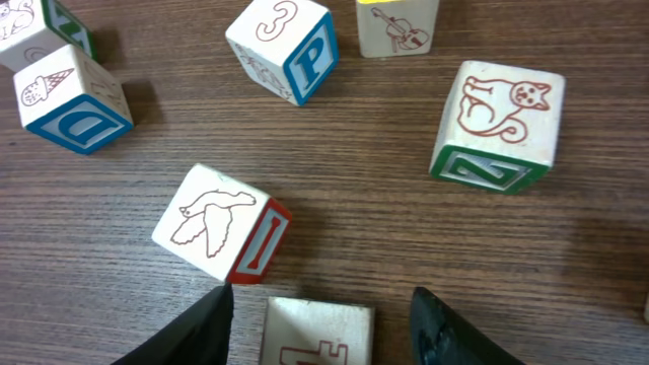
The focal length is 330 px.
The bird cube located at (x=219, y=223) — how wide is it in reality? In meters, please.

0.040m

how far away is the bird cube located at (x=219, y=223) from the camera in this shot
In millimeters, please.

102mm

